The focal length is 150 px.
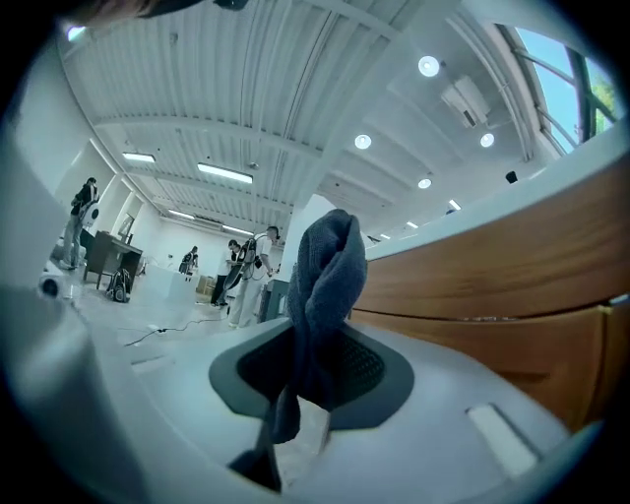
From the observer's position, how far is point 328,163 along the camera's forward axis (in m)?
2.215

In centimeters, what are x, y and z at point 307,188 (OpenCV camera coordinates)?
(-17.2, -121.3, 291.2)

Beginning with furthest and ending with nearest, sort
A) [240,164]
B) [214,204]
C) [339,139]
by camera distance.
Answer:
[214,204] > [240,164] > [339,139]

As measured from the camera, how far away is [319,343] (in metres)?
0.092

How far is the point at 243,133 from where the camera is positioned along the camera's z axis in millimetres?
1837

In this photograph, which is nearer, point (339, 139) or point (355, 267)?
point (355, 267)

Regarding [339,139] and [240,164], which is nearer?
[339,139]

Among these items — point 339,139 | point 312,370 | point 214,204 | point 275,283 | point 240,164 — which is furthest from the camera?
point 214,204

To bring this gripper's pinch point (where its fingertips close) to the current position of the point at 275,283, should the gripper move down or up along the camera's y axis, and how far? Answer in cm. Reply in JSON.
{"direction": "down", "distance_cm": 18.0}

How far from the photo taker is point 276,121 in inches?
70.44

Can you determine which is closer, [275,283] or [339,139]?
[275,283]

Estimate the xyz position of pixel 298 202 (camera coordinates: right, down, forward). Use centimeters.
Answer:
(-41.5, -109.6, 347.3)

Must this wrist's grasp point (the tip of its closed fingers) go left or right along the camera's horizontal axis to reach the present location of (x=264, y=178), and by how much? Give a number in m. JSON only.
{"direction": "left", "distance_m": 1.145}

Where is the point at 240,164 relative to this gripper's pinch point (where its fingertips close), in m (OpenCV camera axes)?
(-1.558, -1.779, 2.559)

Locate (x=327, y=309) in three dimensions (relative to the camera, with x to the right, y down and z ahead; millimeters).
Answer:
(7, 40, 93)

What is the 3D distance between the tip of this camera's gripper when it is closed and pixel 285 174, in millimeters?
3251

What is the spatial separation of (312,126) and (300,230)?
7.193 ft

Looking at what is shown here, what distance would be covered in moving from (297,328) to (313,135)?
2600mm

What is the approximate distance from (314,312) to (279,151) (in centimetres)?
292.4

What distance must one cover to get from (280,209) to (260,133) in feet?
7.066

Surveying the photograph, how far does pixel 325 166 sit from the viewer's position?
7.502 feet

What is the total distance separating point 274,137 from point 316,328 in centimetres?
269.3

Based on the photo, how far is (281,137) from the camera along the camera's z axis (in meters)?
2.022

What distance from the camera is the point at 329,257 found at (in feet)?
0.348

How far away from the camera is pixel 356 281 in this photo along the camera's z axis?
97 mm

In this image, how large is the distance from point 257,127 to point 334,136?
1.222 metres

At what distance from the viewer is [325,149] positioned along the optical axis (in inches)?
80.88
